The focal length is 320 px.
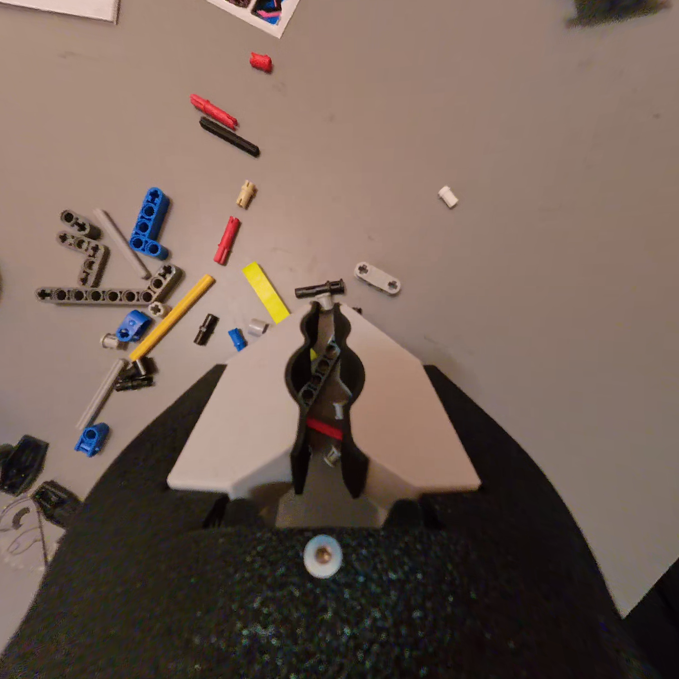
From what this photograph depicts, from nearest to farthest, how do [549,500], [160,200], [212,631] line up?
[212,631], [549,500], [160,200]

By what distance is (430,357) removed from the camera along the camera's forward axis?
0.530ft

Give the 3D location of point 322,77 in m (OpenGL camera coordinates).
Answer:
(-0.009, 0.130, -0.157)

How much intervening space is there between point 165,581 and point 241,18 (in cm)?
22.4

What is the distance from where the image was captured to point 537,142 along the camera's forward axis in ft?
0.538

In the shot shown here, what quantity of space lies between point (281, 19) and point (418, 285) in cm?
14.8

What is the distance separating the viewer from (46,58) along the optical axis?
148mm

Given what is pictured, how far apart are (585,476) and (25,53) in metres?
0.348

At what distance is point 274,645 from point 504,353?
0.513 feet

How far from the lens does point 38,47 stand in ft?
0.485

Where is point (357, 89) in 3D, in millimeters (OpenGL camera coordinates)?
(8, 124, -158)

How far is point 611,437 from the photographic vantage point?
16.7cm

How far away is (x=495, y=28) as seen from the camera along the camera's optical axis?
0.162 metres

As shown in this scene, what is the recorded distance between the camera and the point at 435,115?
0.528 ft

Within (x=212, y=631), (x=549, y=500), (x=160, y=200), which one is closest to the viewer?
(x=212, y=631)

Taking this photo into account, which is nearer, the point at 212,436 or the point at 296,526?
the point at 212,436

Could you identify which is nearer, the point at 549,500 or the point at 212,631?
the point at 212,631

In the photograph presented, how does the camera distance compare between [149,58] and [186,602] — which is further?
[149,58]

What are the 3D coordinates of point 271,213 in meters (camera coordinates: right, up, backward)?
(-0.035, 0.062, -0.156)

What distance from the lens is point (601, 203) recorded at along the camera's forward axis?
0.166 metres

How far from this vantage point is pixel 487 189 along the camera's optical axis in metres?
0.163

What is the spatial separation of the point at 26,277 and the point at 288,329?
0.469 ft

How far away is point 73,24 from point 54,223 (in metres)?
0.098
